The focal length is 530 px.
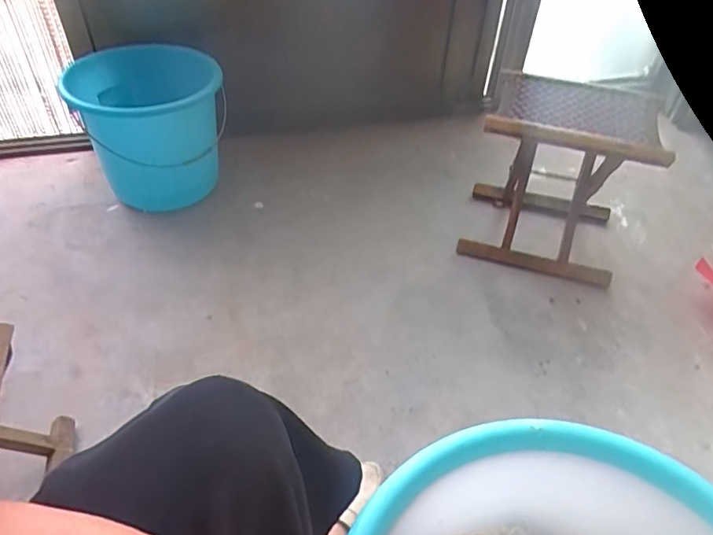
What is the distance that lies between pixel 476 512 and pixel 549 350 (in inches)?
23.16

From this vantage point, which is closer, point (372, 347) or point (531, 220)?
point (372, 347)

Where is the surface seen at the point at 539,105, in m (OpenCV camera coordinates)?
(0.384, -0.340, 1.119)

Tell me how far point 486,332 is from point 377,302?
0.740ft

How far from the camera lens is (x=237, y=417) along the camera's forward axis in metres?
0.34

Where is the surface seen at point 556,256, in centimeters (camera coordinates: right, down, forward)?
(44.9, -2.4, 120.1)

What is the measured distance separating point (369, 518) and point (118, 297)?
79.9 cm

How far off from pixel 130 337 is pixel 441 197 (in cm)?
84.0

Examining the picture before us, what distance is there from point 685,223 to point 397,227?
78.7 centimetres

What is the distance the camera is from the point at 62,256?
1.13m

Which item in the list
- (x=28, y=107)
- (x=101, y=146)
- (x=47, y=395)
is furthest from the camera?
(x=28, y=107)

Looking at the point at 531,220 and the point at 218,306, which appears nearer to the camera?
the point at 218,306

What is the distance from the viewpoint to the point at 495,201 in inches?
53.99

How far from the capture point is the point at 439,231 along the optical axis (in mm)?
1285

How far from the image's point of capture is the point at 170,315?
3.243 feet

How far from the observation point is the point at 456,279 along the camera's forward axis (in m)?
1.17

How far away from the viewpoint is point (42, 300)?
3.375 ft

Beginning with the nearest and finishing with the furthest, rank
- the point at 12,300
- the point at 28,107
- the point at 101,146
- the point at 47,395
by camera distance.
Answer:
the point at 47,395, the point at 12,300, the point at 101,146, the point at 28,107

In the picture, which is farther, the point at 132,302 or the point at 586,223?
the point at 586,223

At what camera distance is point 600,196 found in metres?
1.46

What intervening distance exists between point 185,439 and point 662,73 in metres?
2.27

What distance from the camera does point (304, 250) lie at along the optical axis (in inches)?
46.37

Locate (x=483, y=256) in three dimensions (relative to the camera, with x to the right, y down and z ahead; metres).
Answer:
(0.288, -0.024, 1.214)
